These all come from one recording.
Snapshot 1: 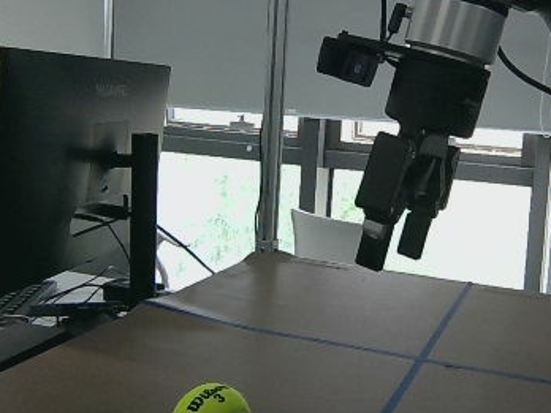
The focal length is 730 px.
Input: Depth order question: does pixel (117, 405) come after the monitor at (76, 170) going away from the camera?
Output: no
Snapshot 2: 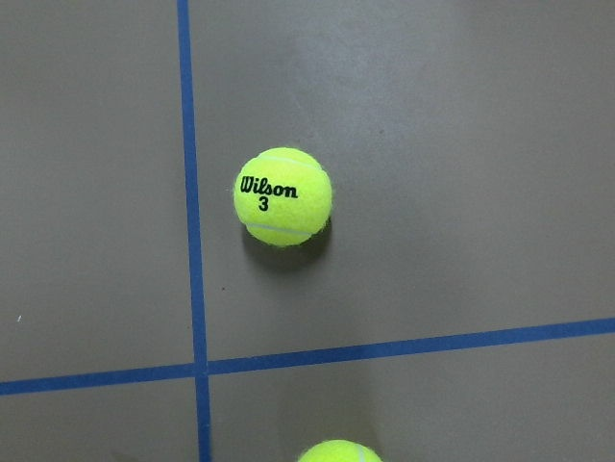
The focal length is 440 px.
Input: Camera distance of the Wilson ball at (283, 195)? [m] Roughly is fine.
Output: 0.28 m
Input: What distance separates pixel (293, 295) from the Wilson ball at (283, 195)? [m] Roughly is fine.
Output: 0.09 m
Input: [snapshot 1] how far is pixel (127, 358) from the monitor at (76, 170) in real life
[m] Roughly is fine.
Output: 0.34 m
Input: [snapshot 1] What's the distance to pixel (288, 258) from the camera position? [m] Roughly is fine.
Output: 1.35 m
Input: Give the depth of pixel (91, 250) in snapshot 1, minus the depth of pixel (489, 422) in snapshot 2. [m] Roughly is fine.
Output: 0.88 m
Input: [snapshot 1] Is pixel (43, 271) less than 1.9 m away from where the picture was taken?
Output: yes
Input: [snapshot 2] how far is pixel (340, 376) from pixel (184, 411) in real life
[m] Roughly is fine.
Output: 0.12 m
